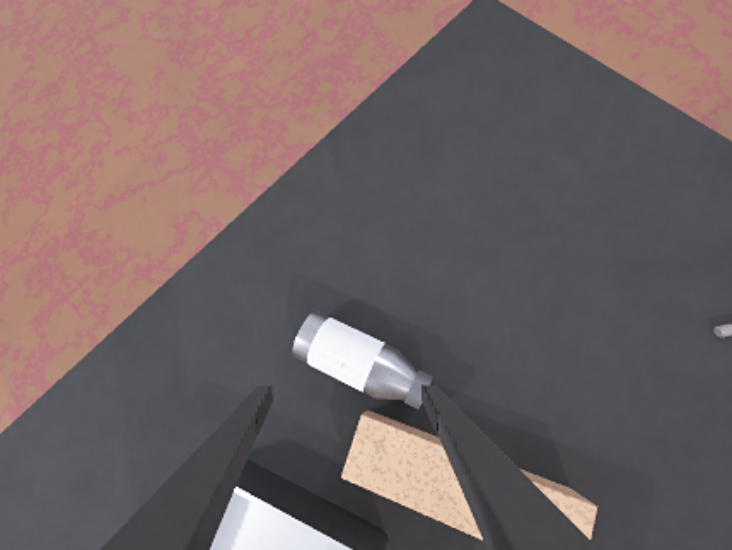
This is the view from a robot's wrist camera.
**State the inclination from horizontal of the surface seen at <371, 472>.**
approximately 0 degrees

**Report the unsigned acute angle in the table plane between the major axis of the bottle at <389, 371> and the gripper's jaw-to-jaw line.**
approximately 26 degrees

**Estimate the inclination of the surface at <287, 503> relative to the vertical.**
approximately 1 degree

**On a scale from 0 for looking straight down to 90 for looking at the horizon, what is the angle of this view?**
approximately 17 degrees

